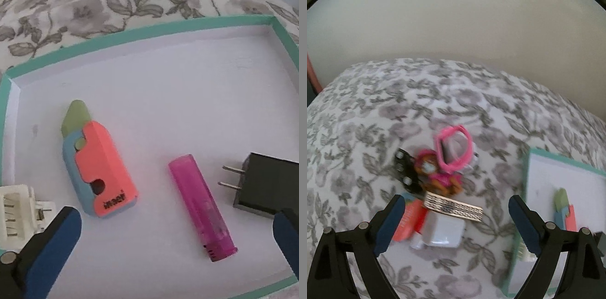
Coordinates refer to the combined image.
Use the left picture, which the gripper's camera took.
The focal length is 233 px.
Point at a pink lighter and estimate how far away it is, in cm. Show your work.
Location: (201, 207)
Edges: (188, 213), (214, 201)
Size in pixels = √((214 - 188)² + (213 - 201)²) = 29 px
Real size ≈ 2.0 cm
Distance = focal length · real size / size in pixels = 233 · 2.0 / 29 = 16.1 cm
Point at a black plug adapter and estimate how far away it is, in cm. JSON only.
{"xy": [278, 185], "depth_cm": 14.5}
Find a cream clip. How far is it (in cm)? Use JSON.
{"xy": [14, 216], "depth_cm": 14.2}
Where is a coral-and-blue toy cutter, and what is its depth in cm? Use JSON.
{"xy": [99, 165], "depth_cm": 16.0}
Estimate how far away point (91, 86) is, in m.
0.208
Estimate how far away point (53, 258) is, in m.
0.074
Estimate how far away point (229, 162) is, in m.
0.180
